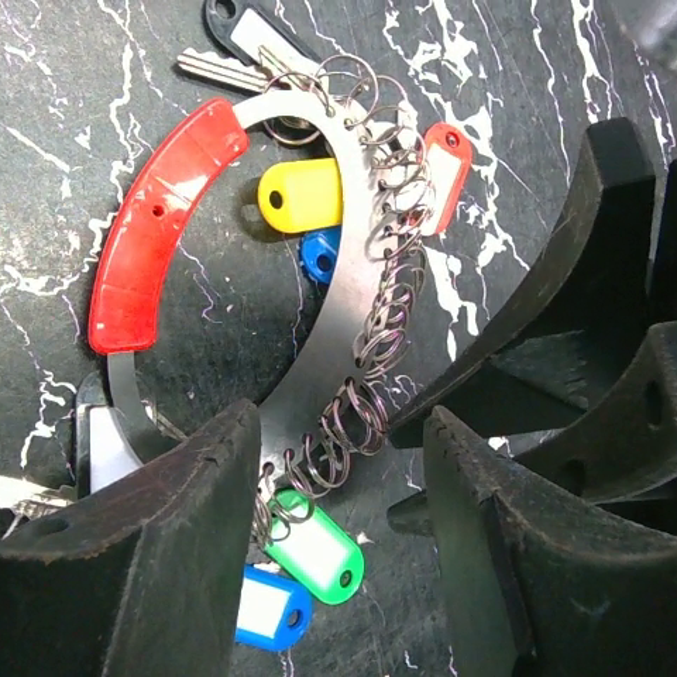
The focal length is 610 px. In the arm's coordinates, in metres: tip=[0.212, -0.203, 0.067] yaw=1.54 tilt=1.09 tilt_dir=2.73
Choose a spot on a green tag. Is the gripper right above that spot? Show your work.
Green tag: pixel (316, 550)
Where the gripper would land: (242, 412)
Offset right in the image: about 0.025 m
Offset up in the image: about -0.045 m
Image right, in the arm's axes = (cos(yaw), sin(yaw)) = (cos(1.54), sin(1.54)) = (0.031, 1.000)
Image up, in the arm's axes = (-sin(yaw), cos(yaw)) = (-1.000, 0.031)
Move = offset right * image right + offset up * image up = 0.025 * (0.031, 1.000) + (-0.045) * (-1.000, 0.031) = (0.046, 0.024) m
Goal = tip + move = (0.212, -0.203) + (0.046, 0.024) = (0.258, -0.179) m
Distance to move = sqrt(0.046^2 + 0.024^2) = 0.052 m
Lined up (within 0.02 m)? 0.052 >= 0.02, so no
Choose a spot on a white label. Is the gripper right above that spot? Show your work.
White label: pixel (261, 598)
Where the gripper would land: (242, 412)
Offset right in the image: about 0.007 m
Offset up in the image: about -0.058 m
Image right, in the arm's axes = (cos(yaw), sin(yaw)) = (cos(1.54), sin(1.54)) = (0.031, 1.000)
Image up, in the arm's axes = (-sin(yaw), cos(yaw)) = (-1.000, 0.031)
Move = offset right * image right + offset up * image up = 0.007 * (0.031, 1.000) + (-0.058) * (-1.000, 0.031) = (0.058, 0.005) m
Goal = tip + move = (0.212, -0.203) + (0.058, 0.005) = (0.270, -0.198) m
Distance to move = sqrt(0.058^2 + 0.005^2) = 0.058 m
Lined up (within 0.02 m)? 0.058 >= 0.02, so no
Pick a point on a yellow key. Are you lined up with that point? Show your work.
Yellow key: pixel (299, 193)
Where the gripper would land: (242, 412)
Offset right in the image: about 0.012 m
Offset up in the image: about 0.069 m
Image right, in the arm's axes = (cos(yaw), sin(yaw)) = (cos(1.54), sin(1.54)) = (0.031, 1.000)
Image up, in the arm's axes = (-sin(yaw), cos(yaw)) = (-1.000, 0.031)
Move = offset right * image right + offset up * image up = 0.012 * (0.031, 1.000) + 0.069 * (-1.000, 0.031) = (-0.069, 0.014) m
Goal = tip + move = (0.212, -0.203) + (-0.069, 0.014) = (0.143, -0.189) m
Distance to move = sqrt((-0.069)^2 + 0.014^2) = 0.070 m
Lined up (within 0.02 m)? 0.070 >= 0.02, so no
